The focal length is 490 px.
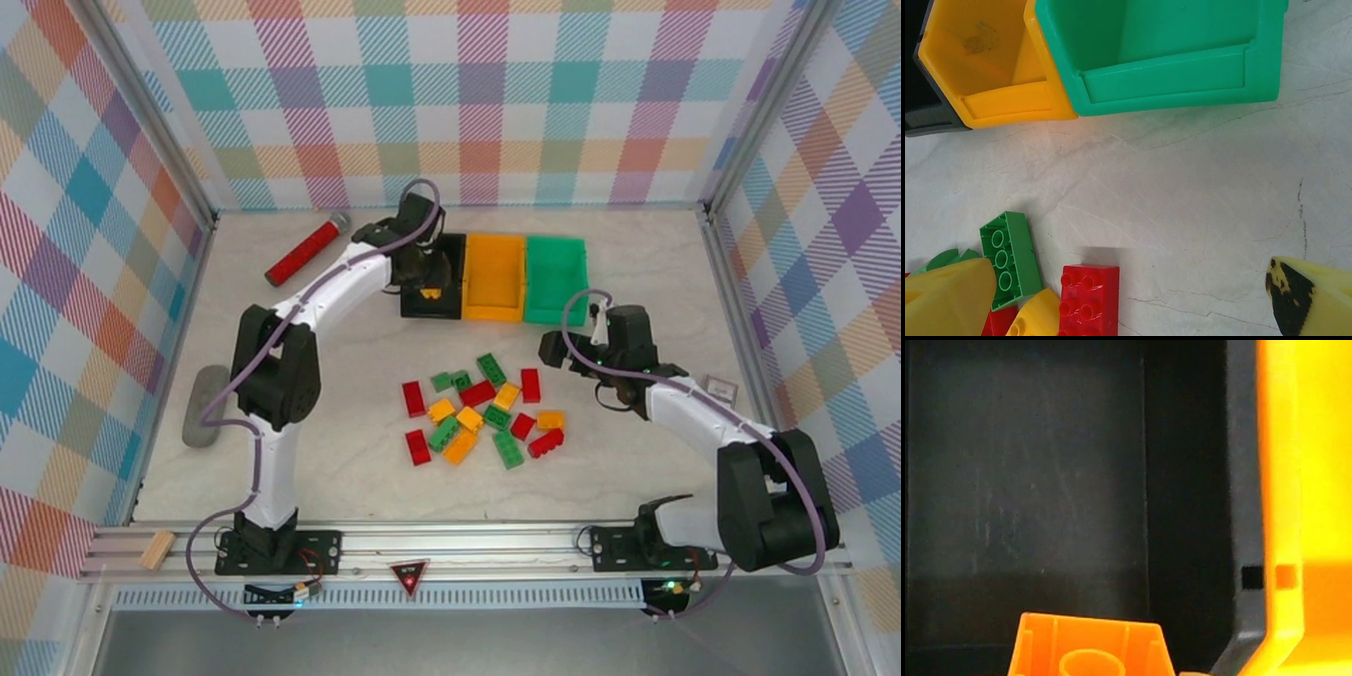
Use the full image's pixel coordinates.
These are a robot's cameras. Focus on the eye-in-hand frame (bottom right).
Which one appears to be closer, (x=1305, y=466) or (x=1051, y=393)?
(x=1051, y=393)

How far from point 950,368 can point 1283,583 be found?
0.149 metres

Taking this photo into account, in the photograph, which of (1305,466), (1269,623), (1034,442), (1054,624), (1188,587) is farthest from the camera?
(1305,466)

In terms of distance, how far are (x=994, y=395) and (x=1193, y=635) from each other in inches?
4.78

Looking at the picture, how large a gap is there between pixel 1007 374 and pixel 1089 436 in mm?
43

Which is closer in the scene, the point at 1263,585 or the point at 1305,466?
the point at 1263,585

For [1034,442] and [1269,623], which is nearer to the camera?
[1269,623]

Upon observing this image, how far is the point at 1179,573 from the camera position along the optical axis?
0.175m

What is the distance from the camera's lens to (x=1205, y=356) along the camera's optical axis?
0.502 ft

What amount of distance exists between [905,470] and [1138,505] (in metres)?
0.095

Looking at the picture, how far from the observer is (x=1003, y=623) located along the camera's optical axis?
0.190m

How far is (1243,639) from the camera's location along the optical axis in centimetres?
13.5

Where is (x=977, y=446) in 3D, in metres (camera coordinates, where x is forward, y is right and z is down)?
(0.192, -0.061, -0.025)

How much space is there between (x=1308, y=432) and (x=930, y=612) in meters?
0.184

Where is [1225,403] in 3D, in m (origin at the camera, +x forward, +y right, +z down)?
(0.140, 0.027, -0.029)

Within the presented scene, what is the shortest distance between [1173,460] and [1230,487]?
0.150 ft

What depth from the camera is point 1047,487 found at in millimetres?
199

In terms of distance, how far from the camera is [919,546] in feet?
0.602

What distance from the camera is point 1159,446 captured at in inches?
7.62

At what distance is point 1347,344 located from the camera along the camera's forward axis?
241 mm

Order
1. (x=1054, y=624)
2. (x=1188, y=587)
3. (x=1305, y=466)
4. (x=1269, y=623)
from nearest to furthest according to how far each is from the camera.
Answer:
1. (x=1054, y=624)
2. (x=1269, y=623)
3. (x=1188, y=587)
4. (x=1305, y=466)

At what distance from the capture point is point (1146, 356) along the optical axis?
20.9 centimetres

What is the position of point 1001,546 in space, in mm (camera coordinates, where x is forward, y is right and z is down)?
(192, -51, 16)
